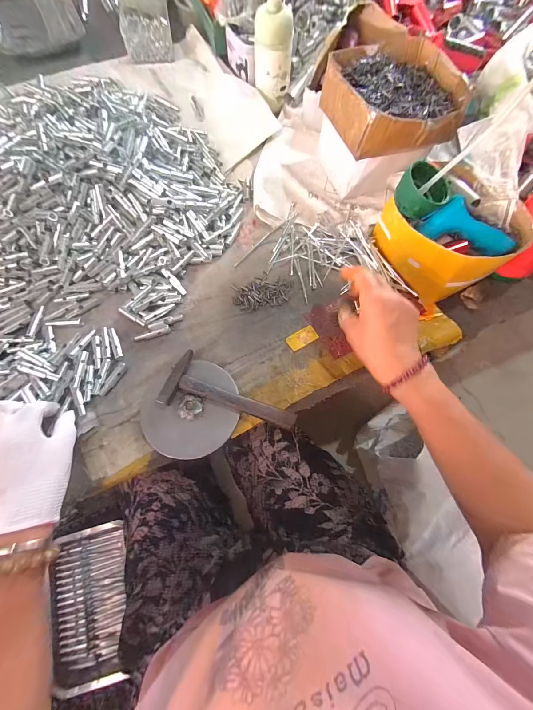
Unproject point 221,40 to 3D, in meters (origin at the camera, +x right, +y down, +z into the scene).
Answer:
(-0.094, -0.661, 0.605)

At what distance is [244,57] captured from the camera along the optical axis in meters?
0.581

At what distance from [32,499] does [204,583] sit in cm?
26.8

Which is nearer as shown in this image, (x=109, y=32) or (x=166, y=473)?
(x=166, y=473)

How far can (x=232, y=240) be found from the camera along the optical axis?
0.487 m

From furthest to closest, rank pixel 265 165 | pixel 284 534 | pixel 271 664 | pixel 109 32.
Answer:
pixel 109 32
pixel 265 165
pixel 284 534
pixel 271 664

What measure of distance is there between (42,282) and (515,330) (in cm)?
144.5

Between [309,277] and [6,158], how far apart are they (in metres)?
0.512

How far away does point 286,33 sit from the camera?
50.0 cm

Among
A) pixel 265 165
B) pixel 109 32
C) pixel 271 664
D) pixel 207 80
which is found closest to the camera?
pixel 271 664

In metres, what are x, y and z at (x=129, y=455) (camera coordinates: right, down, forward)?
(-0.176, 0.128, 0.367)

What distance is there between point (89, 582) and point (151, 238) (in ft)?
2.283

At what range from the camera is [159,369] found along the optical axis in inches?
15.79

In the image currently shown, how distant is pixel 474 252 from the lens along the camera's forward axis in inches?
15.78

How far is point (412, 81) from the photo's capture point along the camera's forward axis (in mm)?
446

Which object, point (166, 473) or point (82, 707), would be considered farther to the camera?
point (82, 707)

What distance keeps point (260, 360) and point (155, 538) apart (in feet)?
0.990

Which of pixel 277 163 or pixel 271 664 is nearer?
pixel 271 664

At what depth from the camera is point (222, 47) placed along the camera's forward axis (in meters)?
0.614

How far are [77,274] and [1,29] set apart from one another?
72.6cm

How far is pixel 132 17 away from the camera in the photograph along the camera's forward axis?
67.5 cm

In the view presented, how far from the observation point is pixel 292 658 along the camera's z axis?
0.233 m

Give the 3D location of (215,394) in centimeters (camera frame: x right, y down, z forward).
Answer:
(-6.6, 5.1, 37.2)
